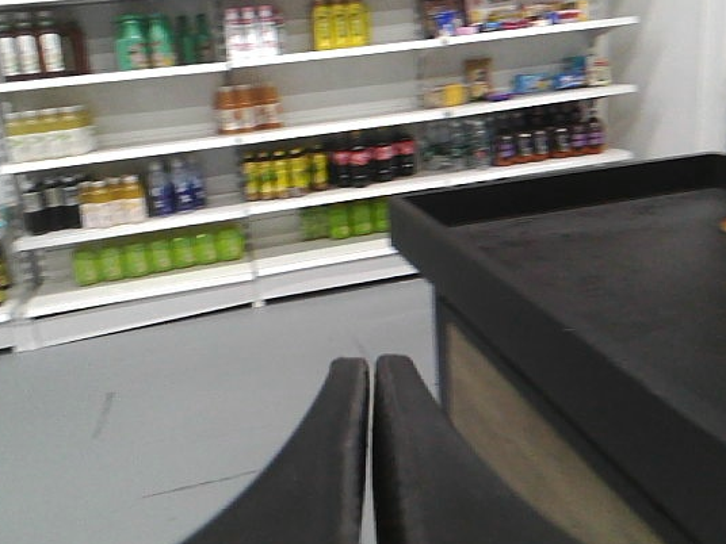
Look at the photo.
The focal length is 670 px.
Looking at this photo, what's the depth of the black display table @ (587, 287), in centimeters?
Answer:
Approximately 91.6 centimeters.
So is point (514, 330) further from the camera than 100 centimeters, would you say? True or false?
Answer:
False
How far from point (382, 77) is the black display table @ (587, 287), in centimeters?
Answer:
Straight line: 230.1 centimeters.
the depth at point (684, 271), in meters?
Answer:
About 0.941 meters.
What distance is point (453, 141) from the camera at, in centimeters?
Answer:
Close to 304.5 centimeters.
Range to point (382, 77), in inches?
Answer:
It's 118.9 inches away.
